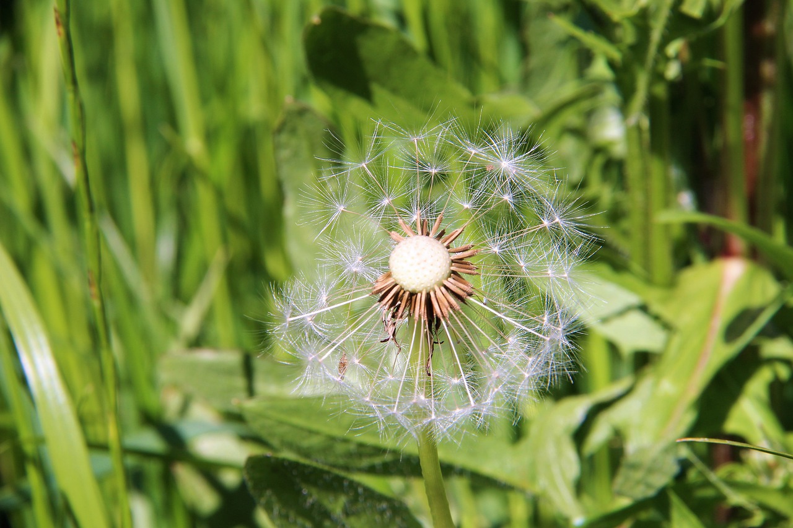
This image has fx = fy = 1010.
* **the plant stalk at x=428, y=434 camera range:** 139 mm
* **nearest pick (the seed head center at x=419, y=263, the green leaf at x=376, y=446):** The seed head center
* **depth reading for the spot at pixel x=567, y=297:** 162 mm
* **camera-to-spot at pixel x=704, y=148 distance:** 195 mm
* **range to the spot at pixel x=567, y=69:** 227 mm
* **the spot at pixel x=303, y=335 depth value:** 162 mm
